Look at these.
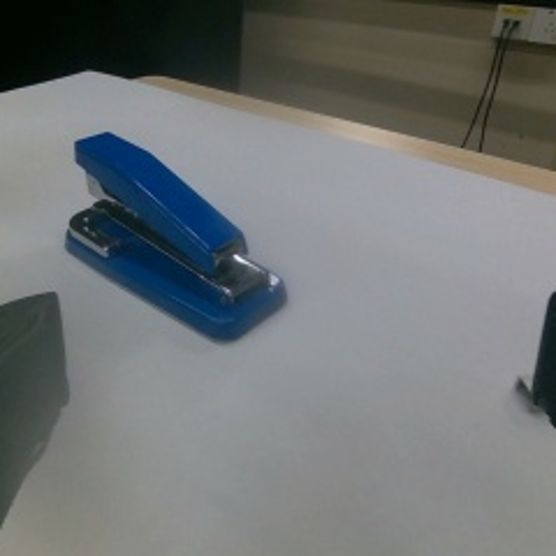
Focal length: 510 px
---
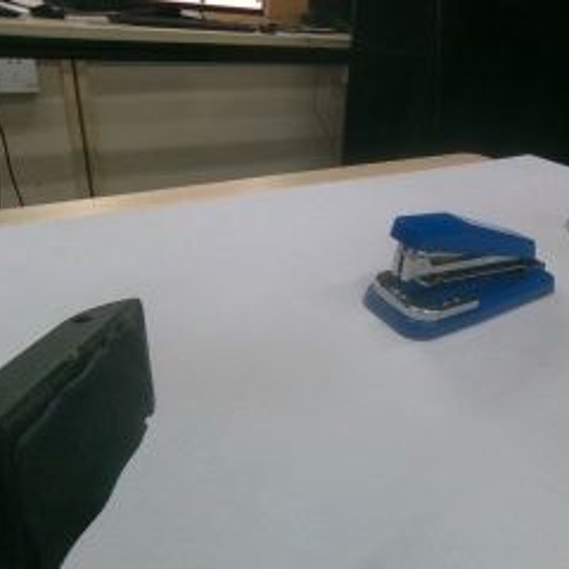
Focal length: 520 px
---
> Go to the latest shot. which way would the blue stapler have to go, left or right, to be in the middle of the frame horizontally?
left
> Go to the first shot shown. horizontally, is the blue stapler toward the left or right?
left
